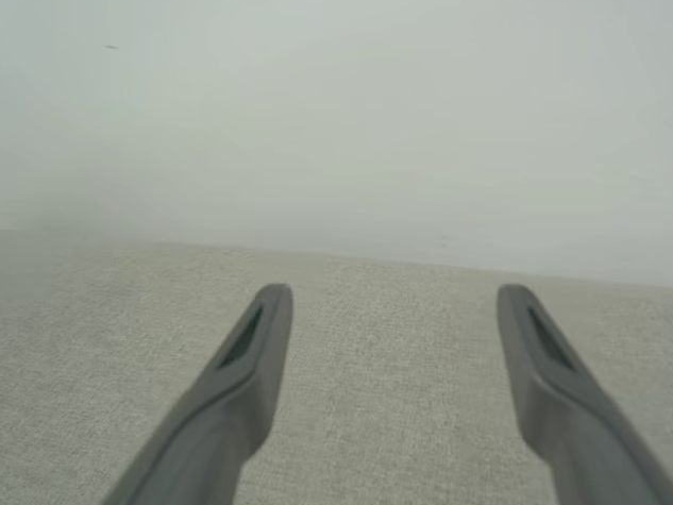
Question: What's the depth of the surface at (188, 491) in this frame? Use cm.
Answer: About 6.8 cm from the camera.

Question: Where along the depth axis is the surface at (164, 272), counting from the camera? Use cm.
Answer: It's about 46.4 cm away.

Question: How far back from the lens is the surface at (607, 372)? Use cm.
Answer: 29.5 cm.

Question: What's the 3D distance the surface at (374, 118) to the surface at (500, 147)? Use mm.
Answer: Estimated: 136 mm.

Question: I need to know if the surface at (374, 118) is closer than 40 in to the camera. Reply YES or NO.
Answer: YES.

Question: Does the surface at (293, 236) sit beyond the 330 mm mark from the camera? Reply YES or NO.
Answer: YES.

